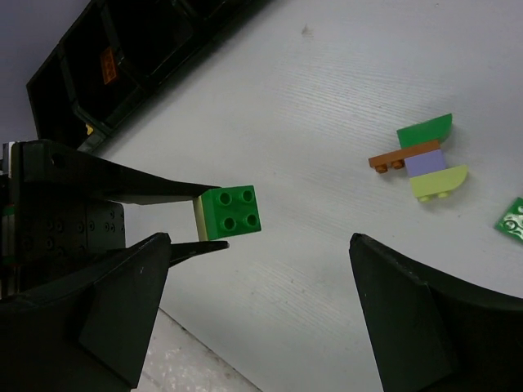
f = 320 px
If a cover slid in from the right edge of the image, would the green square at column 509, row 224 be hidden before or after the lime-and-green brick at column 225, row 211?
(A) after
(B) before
(B)
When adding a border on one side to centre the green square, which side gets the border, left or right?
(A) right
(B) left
(A)
